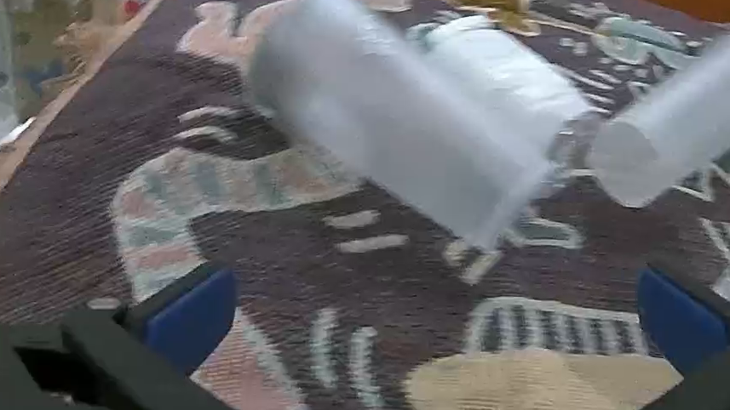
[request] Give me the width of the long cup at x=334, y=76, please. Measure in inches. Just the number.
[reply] 2.6
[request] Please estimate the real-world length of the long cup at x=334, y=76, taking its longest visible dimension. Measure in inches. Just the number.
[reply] 5.8
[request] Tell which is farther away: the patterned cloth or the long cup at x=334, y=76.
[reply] long cup
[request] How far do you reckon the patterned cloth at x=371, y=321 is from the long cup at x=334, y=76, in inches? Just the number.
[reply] 4.7
